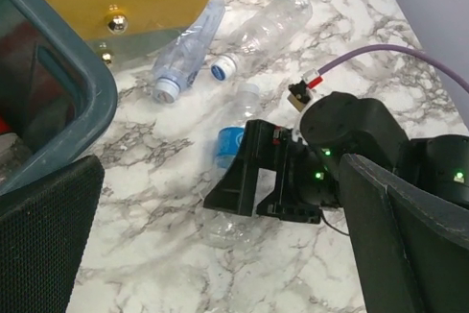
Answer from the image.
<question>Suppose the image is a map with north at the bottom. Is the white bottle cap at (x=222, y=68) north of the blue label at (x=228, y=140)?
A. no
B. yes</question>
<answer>A.</answer>
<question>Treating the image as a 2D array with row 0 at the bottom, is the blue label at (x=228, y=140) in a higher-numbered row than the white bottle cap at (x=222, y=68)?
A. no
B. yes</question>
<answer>A.</answer>
